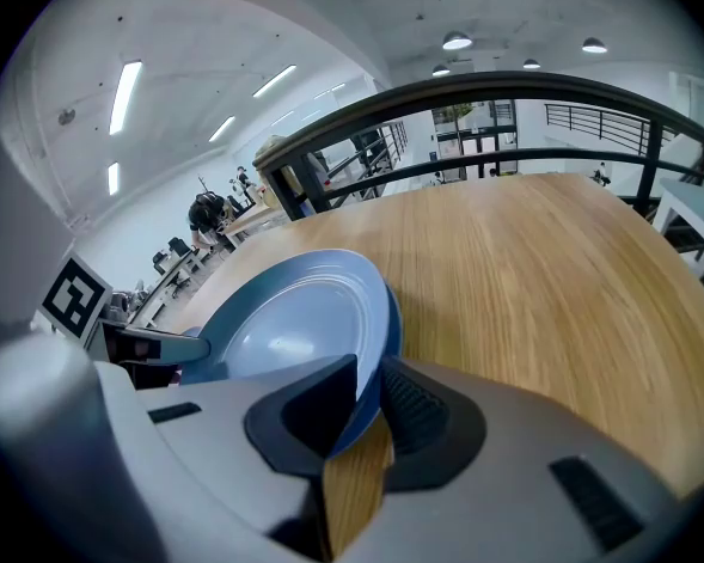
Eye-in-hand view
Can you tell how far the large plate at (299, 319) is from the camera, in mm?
about 196 millimetres
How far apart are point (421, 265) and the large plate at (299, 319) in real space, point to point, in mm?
about 166 millimetres
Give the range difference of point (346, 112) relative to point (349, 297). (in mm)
about 205 millimetres
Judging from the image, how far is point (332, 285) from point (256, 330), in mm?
about 115 millimetres
